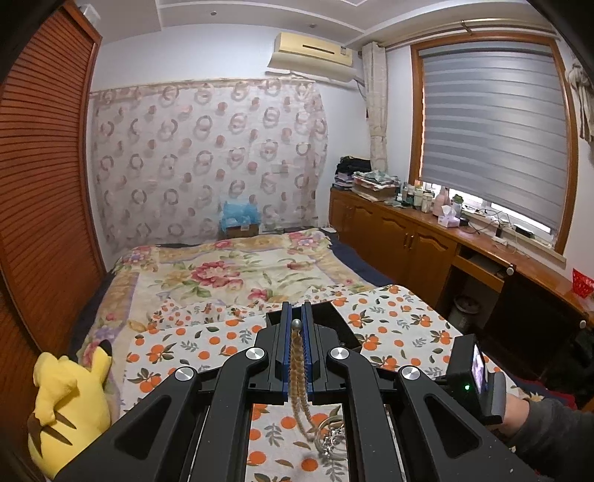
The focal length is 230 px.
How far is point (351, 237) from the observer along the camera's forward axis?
2.215 m

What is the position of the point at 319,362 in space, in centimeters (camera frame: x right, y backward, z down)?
(0.8, -7.8, 4.1)

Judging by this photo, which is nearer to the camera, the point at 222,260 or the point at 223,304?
the point at 223,304

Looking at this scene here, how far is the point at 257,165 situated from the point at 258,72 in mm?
957

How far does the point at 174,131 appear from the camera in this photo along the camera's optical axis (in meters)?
1.587

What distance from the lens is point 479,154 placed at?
1214mm

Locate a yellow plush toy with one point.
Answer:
(71, 408)

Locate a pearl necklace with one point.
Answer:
[299, 371]

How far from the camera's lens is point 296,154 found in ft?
6.851

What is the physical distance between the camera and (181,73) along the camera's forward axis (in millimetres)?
1370

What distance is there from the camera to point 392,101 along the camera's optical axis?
178.7 centimetres

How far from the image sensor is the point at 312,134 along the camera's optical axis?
2061mm

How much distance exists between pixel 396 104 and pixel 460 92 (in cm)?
72.4

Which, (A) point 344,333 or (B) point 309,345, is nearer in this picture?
(B) point 309,345

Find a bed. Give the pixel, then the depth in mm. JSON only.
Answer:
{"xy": [230, 274], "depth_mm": 1154}

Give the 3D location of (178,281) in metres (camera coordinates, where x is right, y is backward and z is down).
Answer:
(-0.606, -1.055, 0.150)

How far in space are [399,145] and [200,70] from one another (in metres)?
2.010

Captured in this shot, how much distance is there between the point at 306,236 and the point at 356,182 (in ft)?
2.627

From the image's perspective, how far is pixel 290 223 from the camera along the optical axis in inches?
91.68

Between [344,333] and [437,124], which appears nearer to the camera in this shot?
[344,333]
